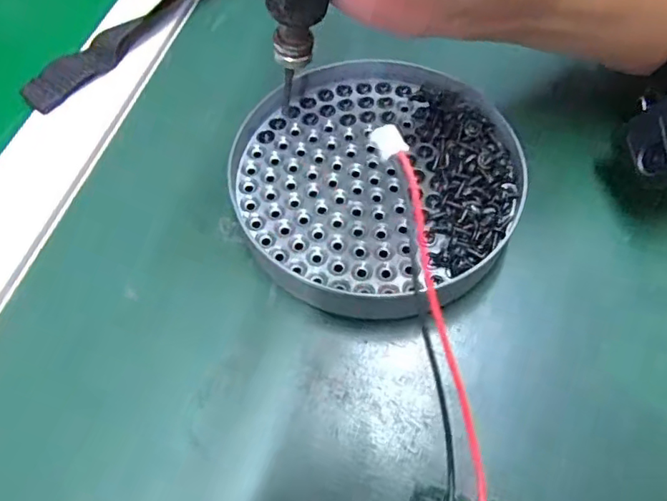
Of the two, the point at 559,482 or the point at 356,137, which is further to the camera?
the point at 356,137

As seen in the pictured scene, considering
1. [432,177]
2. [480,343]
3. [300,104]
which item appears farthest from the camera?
[300,104]

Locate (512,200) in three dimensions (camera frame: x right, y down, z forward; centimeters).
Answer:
(6.8, -1.9, 20.6)

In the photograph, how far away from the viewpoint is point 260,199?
216 mm

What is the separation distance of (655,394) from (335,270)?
12.0 centimetres

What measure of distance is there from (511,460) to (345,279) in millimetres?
83

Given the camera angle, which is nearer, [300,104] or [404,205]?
[404,205]

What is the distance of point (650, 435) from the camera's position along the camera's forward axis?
18.2 cm

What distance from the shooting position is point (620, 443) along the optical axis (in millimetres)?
181

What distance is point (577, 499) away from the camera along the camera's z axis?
6.82 inches

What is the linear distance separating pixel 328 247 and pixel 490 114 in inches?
3.52

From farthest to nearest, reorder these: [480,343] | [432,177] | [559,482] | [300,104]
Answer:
1. [300,104]
2. [432,177]
3. [480,343]
4. [559,482]

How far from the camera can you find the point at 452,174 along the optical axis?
21.7cm

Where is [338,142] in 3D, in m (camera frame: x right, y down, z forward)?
(0.002, -0.046, 0.231)

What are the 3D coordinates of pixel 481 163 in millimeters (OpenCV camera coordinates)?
(59, -35, 217)

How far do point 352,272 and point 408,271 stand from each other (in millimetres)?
21

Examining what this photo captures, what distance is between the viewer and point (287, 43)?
189 millimetres

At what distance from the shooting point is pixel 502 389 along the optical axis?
0.19 m

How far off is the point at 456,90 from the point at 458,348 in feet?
0.37

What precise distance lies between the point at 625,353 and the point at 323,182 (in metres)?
0.13

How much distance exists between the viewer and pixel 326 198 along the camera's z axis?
21.7 centimetres

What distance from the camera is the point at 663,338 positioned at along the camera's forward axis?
19.7cm

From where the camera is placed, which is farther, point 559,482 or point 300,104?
point 300,104
